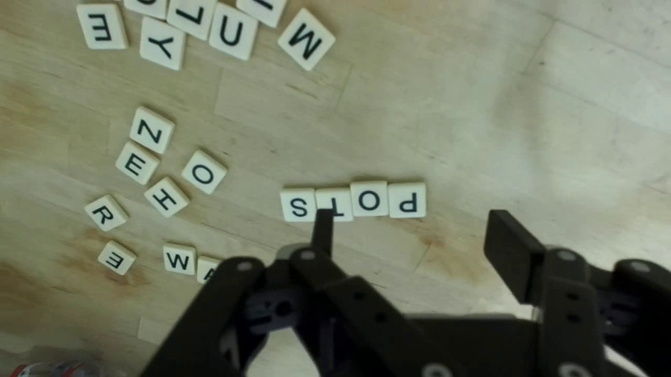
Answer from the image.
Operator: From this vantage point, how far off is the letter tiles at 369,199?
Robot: 19.8 centimetres
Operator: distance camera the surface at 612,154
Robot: 17.4 centimetres
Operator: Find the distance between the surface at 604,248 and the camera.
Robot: 19.6 centimetres
